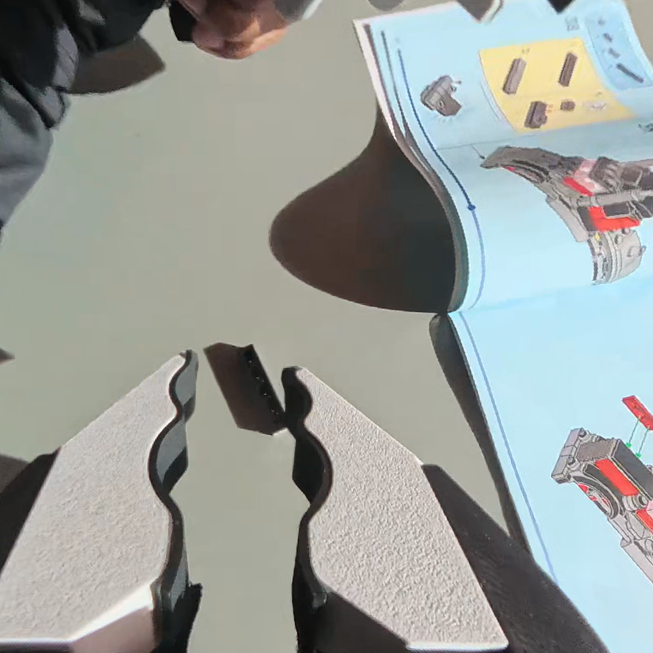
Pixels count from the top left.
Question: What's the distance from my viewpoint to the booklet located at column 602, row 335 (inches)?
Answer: Looks like 9.1in.

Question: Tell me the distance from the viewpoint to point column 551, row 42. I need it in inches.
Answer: Roughly 12.0in.

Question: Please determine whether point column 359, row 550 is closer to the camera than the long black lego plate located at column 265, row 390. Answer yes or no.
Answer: Yes.

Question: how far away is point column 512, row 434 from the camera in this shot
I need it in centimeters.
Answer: Looks like 20.9cm.

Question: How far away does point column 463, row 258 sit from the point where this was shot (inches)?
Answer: Roughly 8.3in from the viewpoint.

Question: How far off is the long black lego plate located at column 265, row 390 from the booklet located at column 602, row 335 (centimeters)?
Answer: ~14.6cm

